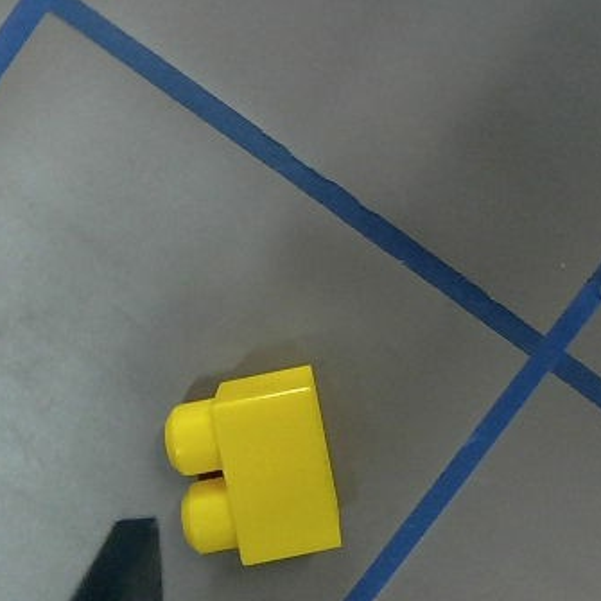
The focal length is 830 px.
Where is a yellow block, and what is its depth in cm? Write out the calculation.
Position in the image: (273, 510)
Opposite edges: (233, 381), (269, 561)
Size in the image = √((269 − 233)² + (561 − 381)²) = 184 px
True size ≈ 6.6 cm
Distance = focal length × true size ÷ size in the image = 830 × 6.6 ÷ 184 = 29.8 cm
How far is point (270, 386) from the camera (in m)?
0.308
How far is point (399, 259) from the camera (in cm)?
32.9
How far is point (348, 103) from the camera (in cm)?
32.0
